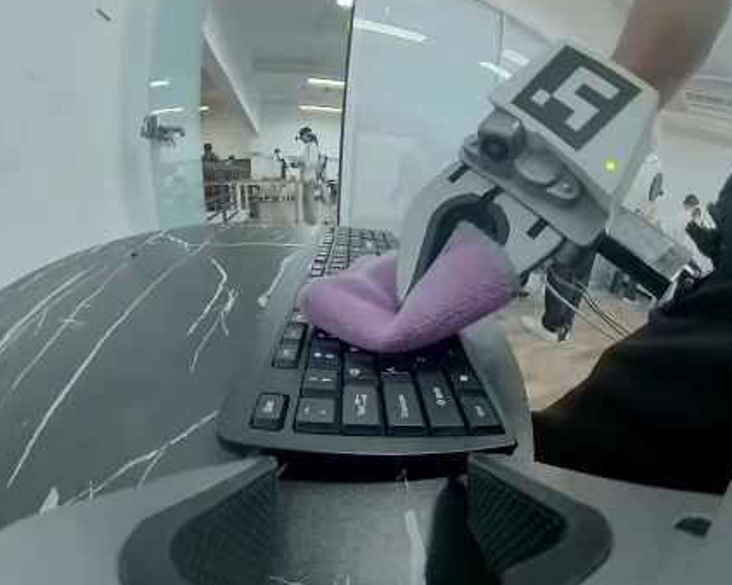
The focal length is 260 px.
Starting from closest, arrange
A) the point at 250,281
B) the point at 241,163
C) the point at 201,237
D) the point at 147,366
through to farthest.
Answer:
the point at 147,366 → the point at 250,281 → the point at 201,237 → the point at 241,163

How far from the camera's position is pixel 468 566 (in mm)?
60

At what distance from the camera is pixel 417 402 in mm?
114

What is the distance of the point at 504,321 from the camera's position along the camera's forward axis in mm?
1863

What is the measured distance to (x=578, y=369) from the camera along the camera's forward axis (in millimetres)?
1349

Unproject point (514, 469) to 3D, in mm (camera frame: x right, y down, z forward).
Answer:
(43, 50, 57)

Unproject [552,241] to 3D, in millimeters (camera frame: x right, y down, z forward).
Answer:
(106, -33, 131)

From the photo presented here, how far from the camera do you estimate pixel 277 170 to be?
390.2cm

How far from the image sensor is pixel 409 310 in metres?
0.131

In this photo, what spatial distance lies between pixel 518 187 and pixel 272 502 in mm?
207

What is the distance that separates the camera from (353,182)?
1.844 metres

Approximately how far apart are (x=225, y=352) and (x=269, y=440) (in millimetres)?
101

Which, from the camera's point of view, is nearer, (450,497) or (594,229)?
(450,497)

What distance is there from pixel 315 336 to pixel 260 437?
0.072 metres

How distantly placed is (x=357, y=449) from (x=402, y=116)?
2129 mm

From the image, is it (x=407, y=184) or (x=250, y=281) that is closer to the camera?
(x=250, y=281)

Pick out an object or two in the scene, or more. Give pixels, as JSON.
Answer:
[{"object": "cloth", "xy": [390, 302]}]

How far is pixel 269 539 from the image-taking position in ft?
0.237
